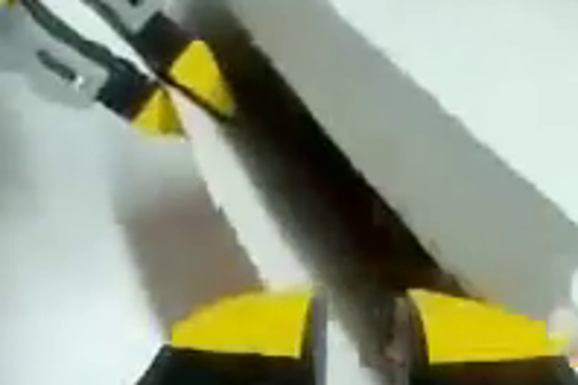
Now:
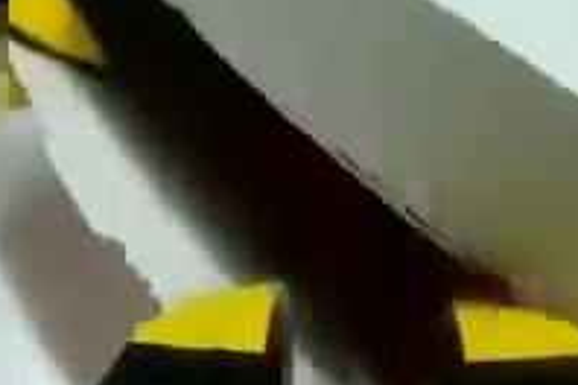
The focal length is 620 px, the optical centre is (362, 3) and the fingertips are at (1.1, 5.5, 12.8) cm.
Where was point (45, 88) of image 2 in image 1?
[189, 129]
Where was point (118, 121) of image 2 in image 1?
[253, 160]
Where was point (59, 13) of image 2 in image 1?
[208, 72]
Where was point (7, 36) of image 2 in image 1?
[161, 81]
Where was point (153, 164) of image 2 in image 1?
[281, 195]
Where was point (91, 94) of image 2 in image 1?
[232, 138]
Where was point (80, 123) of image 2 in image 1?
[221, 158]
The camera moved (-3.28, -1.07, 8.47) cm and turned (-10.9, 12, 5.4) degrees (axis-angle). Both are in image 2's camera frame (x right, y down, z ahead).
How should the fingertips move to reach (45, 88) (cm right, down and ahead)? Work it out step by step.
Match in image 1: (189, 129)
Lens distortion: significant, but it mostly cancels in the depth
Corrected for the turn = (189, 129) rotated by (10.9, -12, -5.4) degrees = (52, 37)
Disparity in y = 37 - 88 = -51 px
Pixels from centre = 37 - 3 = 34 px
Depth = (focal length * move down - pixels from centre * move ahead) / disparity = (620 * (-1.07) - 34 * 8.47) / (-51) = (-663.4 - 287.98) / (-51) = -951.38 / (-51) = 18.7 cm
Right of the camera ≈ -10.7 cm
Down from the camera ≈ 2.9 cm
Offset = (right, down, depth) - fingertips = (-10.7, 2.9, 18.7) - (1.1, 5.5, 12.8) = (-11.8, -2.6, 5.9) cm
If I closed now, would that point be between the fingertips? no
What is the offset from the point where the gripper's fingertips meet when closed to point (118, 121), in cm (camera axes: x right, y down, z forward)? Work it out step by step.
Match in image 1: (253, 160)
Lens distortion: significant, but it mostly cancels in the depth
Corrected for the turn = (253, 160) rotated by (10.9, -12, -5.4) degrees = (128, 60)
Disparity in y = 60 - 121 = -61 px
Pixels from centre = 60 - 3 = 57 px
Depth = (focal length * move down - pixels from centre * move ahead) / disparity = (620 * (-1.07) - 57 * 8.47) / (-61) = (-663.4 - 482.79) / (-61) = -1146.19 / (-61) = 18.8 cm
Right of the camera ≈ -8.0 cm
Down from the camera ≈ 3.9 cm
Offset = (right, down, depth) - fingertips = (-8.0, 3.9, 18.8) - (1.1, 5.5, 12.8) = (-9.1, -1.6, 6.0) cm
If I closed now, would that point be between the fingertips? no
